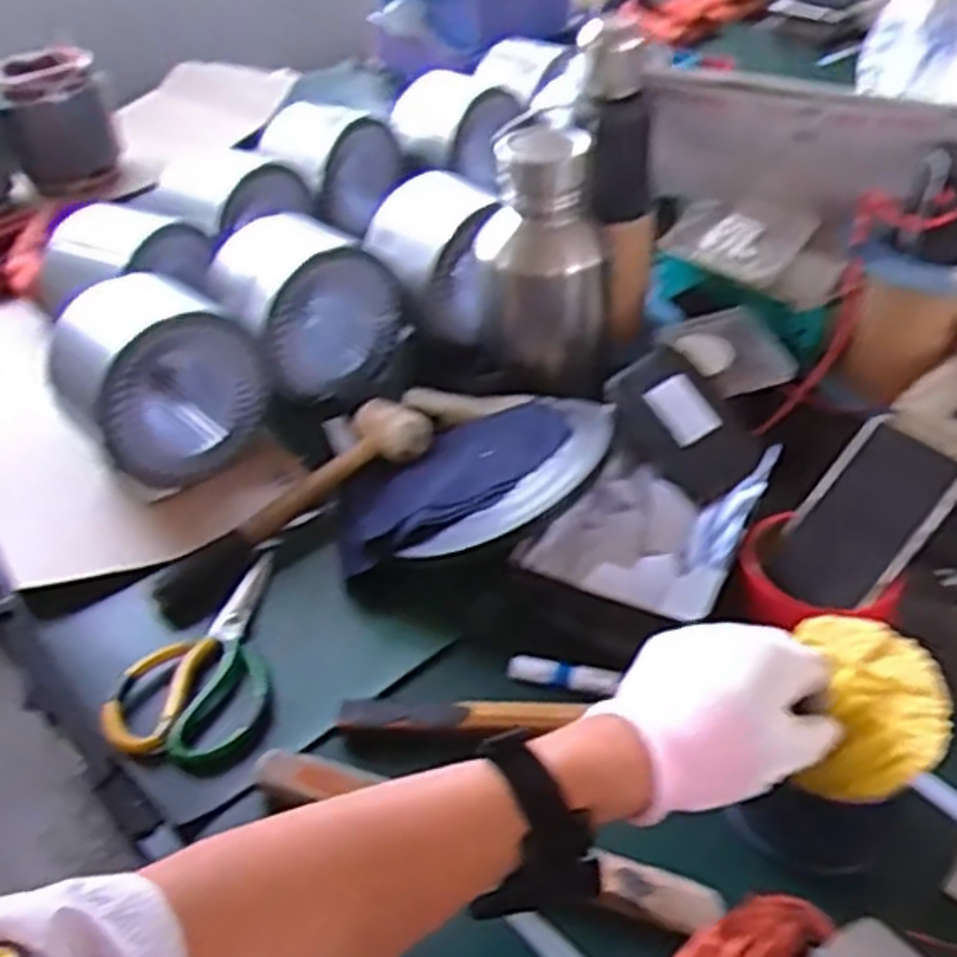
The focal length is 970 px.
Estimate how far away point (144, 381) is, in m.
0.756
